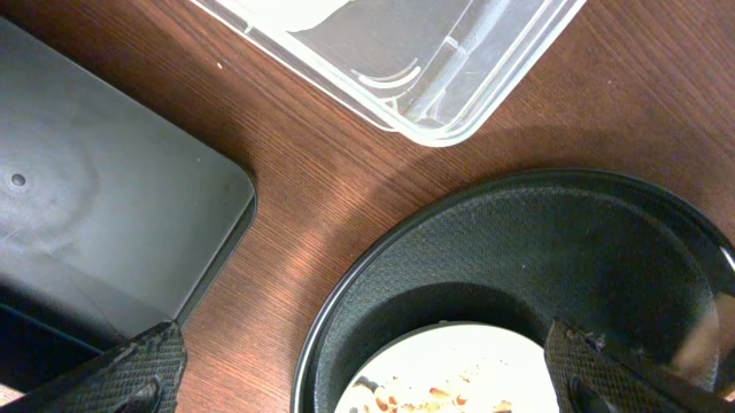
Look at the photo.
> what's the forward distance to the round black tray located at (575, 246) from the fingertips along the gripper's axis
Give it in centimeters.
16.4 centimeters
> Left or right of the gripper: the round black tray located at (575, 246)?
right
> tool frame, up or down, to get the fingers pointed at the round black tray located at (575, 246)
down
